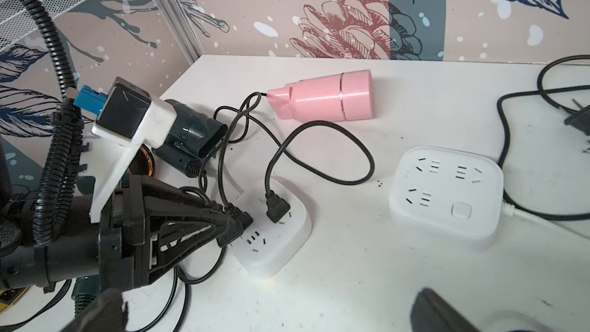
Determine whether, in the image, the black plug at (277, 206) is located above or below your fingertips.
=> Above.
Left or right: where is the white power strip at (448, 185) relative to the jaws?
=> Right.
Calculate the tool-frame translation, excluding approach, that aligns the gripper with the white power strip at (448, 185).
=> 7.3 in right and 3.6 in down.
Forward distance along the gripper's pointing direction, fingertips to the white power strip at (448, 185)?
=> 7.6 in.
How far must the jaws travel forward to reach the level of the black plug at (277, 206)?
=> 8.4 in.
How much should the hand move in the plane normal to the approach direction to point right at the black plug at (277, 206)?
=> 0.3 in right and 5.3 in down.
